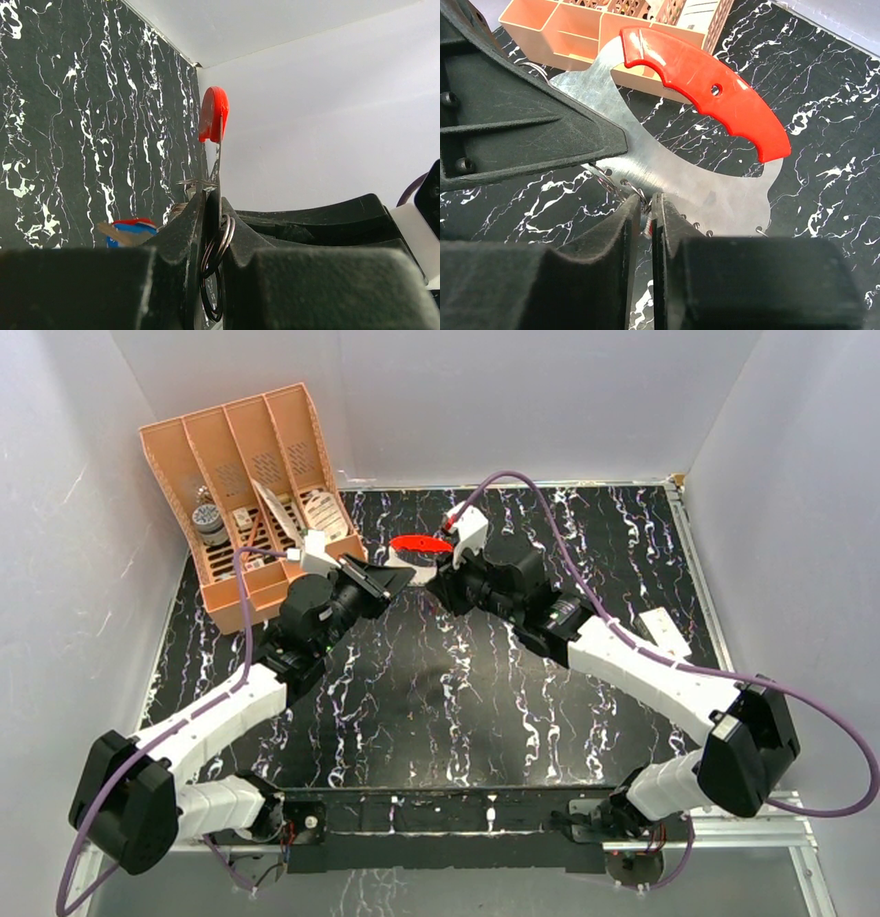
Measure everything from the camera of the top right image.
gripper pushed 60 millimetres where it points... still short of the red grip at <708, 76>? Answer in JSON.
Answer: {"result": false}
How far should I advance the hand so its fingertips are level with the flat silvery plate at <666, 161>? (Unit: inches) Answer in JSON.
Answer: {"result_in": 0.5}
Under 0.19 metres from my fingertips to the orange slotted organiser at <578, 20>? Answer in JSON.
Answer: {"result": false}
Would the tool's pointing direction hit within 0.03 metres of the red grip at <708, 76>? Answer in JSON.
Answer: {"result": false}
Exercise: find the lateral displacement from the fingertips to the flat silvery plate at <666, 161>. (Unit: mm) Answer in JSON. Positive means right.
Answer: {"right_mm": 12}
